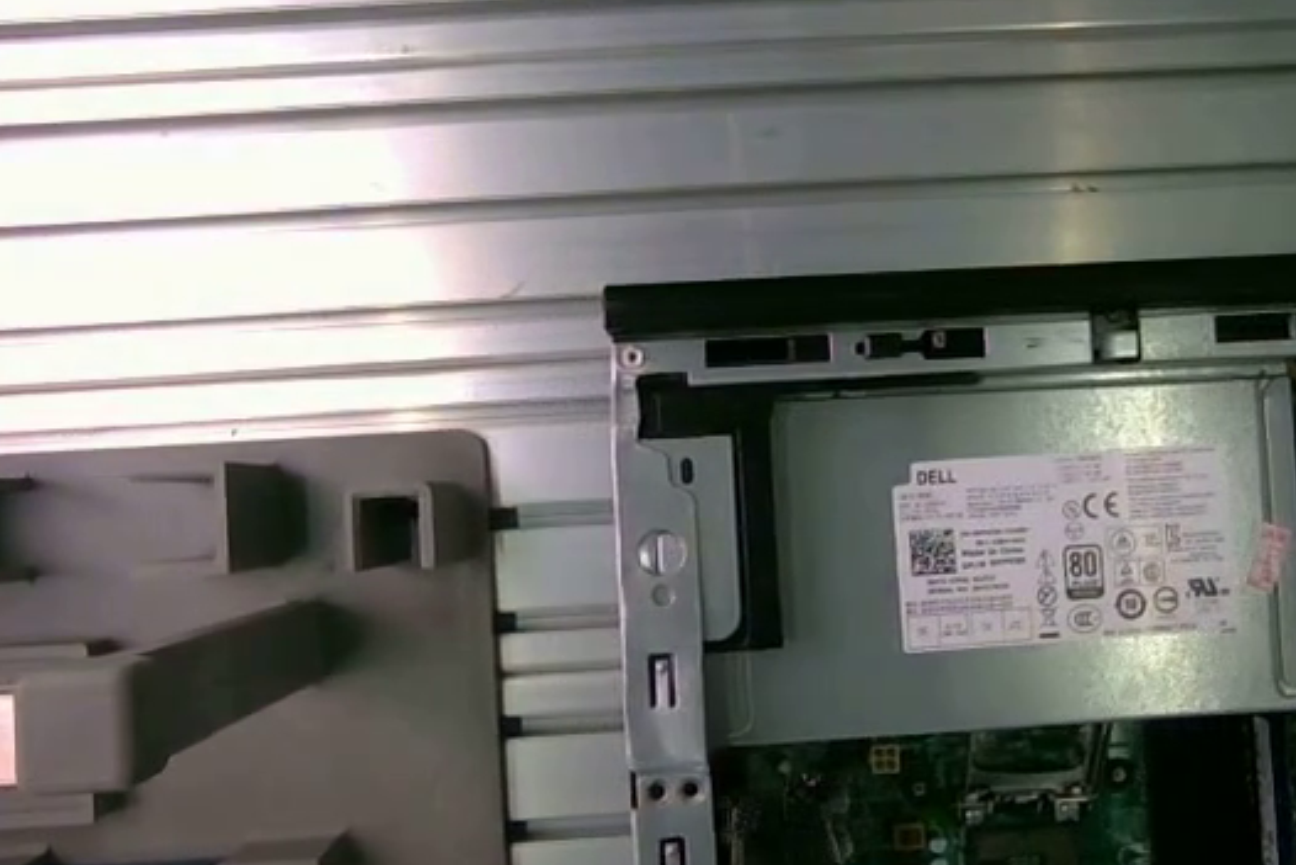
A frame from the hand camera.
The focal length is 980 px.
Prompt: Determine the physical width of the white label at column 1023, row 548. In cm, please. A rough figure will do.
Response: approx. 4 cm

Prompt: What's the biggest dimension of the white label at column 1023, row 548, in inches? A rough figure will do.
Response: approx. 3 in

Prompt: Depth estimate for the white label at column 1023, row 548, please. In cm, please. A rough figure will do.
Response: approx. 22 cm

